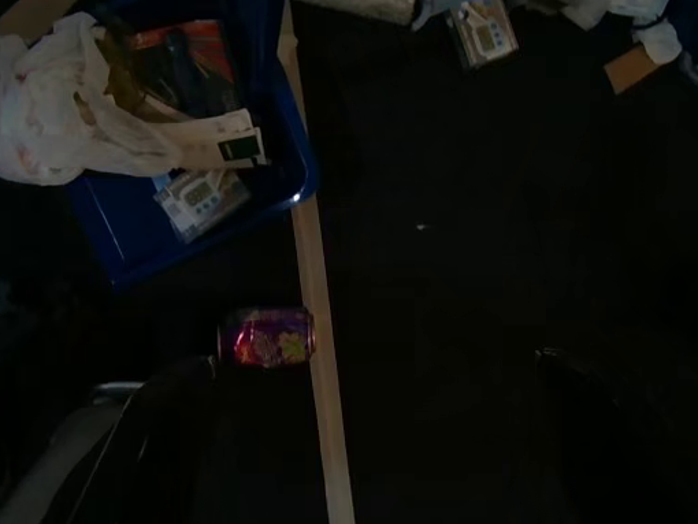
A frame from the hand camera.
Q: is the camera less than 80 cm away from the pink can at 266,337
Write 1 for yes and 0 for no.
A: 1
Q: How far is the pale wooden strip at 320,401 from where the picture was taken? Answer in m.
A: It's roughly 0.575 m from the lens.
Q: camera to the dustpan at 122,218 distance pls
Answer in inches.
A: It's about 20.7 in away.
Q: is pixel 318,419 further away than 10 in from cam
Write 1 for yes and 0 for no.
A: 1
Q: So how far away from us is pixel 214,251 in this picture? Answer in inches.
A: That's 21.6 in.
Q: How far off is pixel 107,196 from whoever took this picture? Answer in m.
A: Close to 0.521 m.
